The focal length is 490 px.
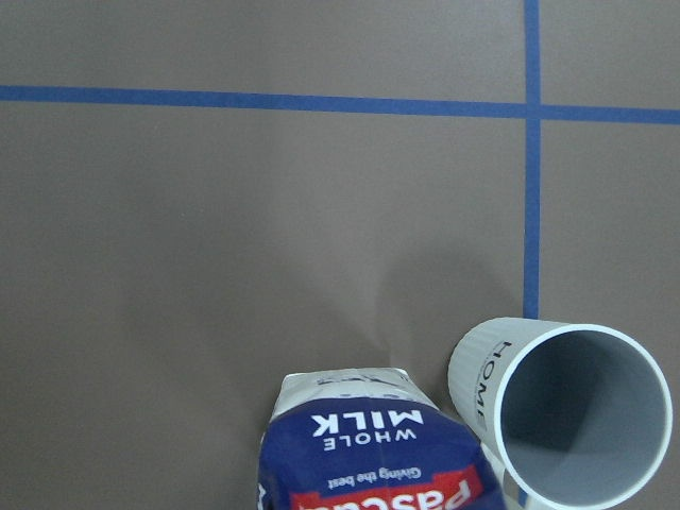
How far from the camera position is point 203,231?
314mm

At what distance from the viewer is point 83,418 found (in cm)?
30.6

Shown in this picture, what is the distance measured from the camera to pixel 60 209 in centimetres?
31.1

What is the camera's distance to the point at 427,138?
1.056ft

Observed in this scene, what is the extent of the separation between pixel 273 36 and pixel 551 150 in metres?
0.20

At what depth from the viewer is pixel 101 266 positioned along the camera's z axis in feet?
1.02

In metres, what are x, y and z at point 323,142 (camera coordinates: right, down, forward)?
(-0.011, -0.074, 0.319)

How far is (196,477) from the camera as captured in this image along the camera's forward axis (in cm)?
30.7

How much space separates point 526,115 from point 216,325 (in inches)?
9.57

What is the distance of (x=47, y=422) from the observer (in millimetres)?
305

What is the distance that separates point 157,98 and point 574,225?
28.2 centimetres

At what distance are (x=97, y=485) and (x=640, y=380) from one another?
0.31 meters

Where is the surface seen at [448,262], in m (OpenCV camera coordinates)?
(0.070, 0.003, 0.319)

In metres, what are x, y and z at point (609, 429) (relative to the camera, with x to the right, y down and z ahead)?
(0.140, 0.089, 0.256)

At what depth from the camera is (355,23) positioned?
0.32m

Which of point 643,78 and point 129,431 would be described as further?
point 643,78

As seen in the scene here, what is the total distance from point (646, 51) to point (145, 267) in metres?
0.36

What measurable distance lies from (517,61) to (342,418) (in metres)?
0.26

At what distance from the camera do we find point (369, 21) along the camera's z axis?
1.061 feet
